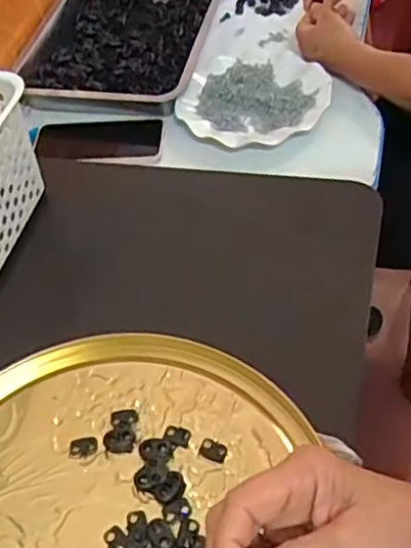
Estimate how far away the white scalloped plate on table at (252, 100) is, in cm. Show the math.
Edge pixels: (175, 104), (331, 97)
True size: about 19.4 cm
Size in the image = sqrt((331 - 175)^2 + (104 - 97)^2) = 156 px
Focal length: about 660 px
Distance from the camera = focal length * true size / size in the image = 660 * 19.4 / 156 = 82.1 cm
